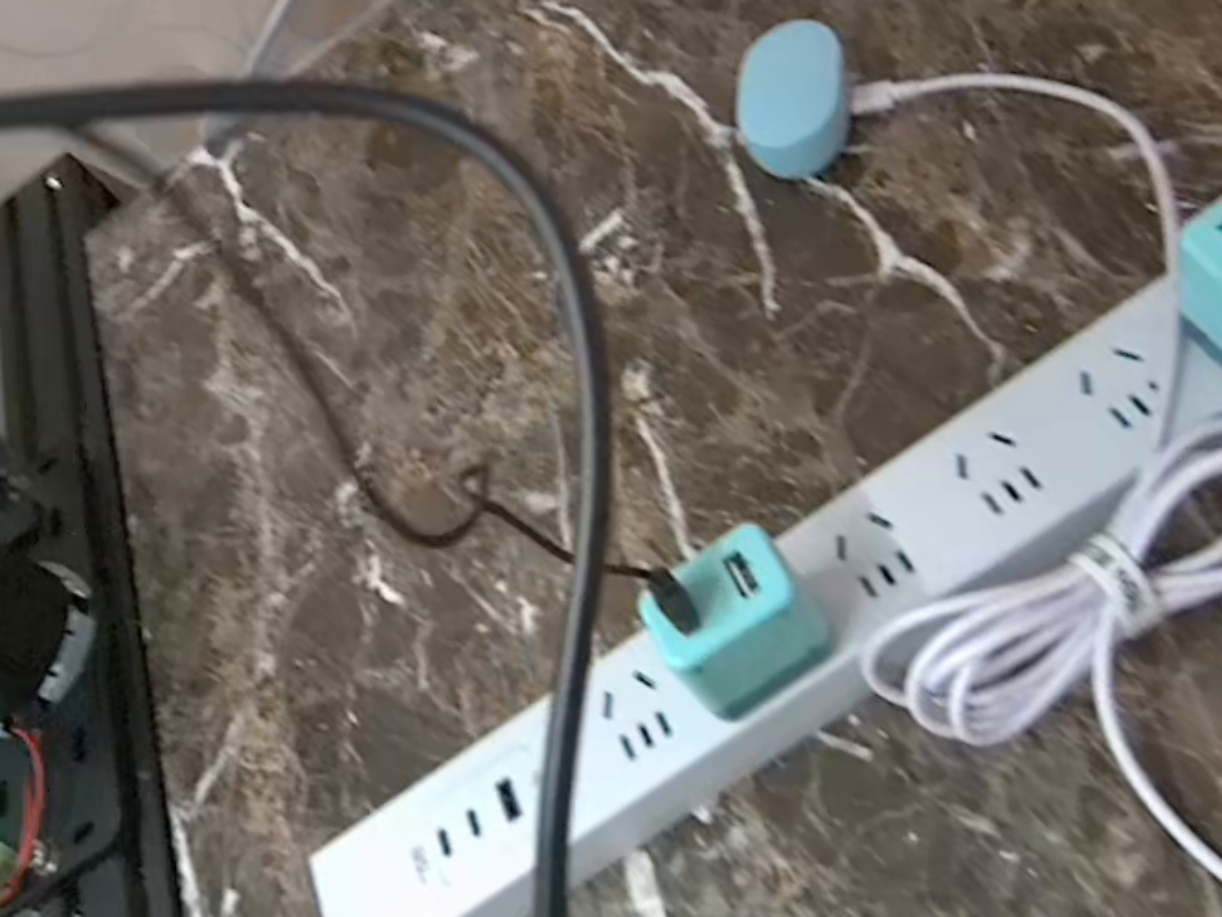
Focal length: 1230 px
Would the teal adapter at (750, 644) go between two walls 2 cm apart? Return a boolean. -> false
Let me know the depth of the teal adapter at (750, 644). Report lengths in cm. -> 33 cm
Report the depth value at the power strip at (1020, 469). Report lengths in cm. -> 36 cm
